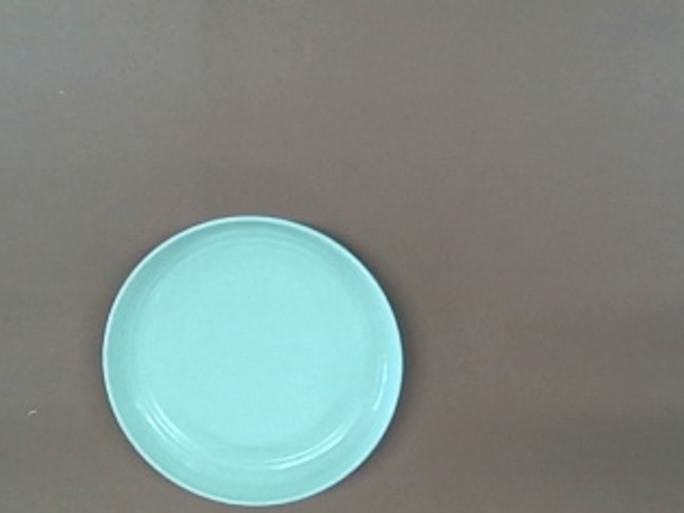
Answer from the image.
what is distance of the spot at [467, 205] to the camera
Roughly is fine. -> The photo places the spot at [467, 205] at a depth of 560 mm.
How far from the spot at [90, 244] is the spot at [467, 205]? Roughly is fine. -> The Euclidean distance from the spot at [467, 205] to the spot at [90, 244] measures 257 mm.
What distance is there between the spot at [598, 324] and the spot at [648, 429]? Roughly is fine. -> The actual distance between the spot at [598, 324] and the spot at [648, 429] is close to 83 mm.
What's the camera's distance to the spot at [598, 324]? Roughly is fine. -> The depth of the spot at [598, 324] is 569 mm.
